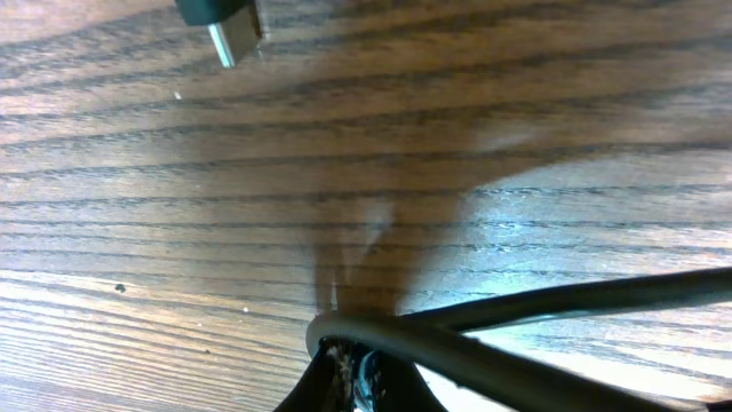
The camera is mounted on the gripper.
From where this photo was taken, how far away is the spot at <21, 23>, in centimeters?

6.2 cm.

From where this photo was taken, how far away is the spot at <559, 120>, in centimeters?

5.6 cm.

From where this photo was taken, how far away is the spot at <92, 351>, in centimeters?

13.1 cm.

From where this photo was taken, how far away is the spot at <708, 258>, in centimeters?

6.6 cm.

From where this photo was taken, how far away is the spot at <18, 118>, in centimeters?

7.4 cm.

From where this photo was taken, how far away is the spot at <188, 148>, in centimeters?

7.1 cm.

